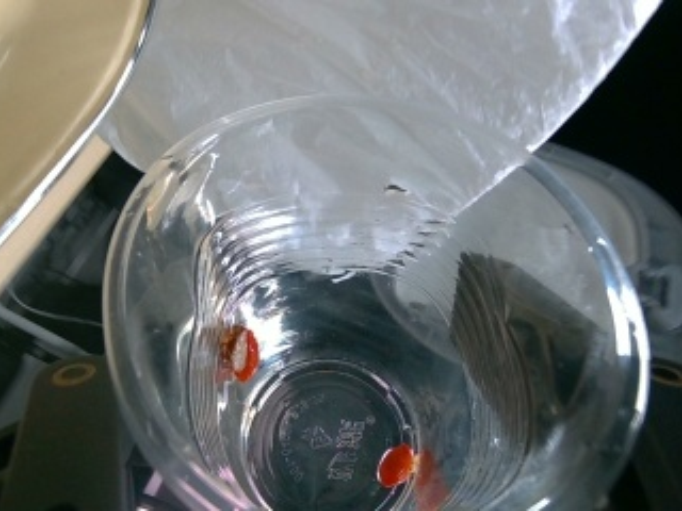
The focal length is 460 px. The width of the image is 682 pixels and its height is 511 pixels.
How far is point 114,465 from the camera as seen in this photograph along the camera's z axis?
5.4 cm

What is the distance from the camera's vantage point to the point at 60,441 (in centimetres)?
5.6

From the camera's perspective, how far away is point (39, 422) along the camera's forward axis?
0.059 meters

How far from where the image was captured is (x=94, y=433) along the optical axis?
0.058 metres

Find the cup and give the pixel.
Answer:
(354, 320)

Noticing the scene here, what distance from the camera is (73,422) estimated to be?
0.195ft

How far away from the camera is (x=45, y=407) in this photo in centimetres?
6.2
